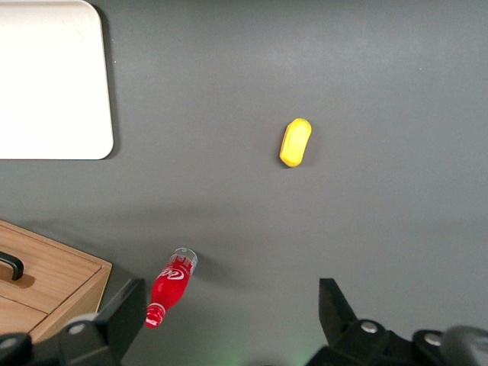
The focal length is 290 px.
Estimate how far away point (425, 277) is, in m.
0.59
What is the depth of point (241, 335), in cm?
62.9
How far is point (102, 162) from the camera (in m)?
0.55
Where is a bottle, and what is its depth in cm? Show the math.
Position in the image: (171, 281)
Edges: (155, 281), (182, 295)
Apparent size = √((182 − 155)² + (295 − 281)²) = 30 px
True size ≈ 5.0 cm
Depth = focal length × true size / apparent size = 290 × 5.0 / 30 = 48.3 cm
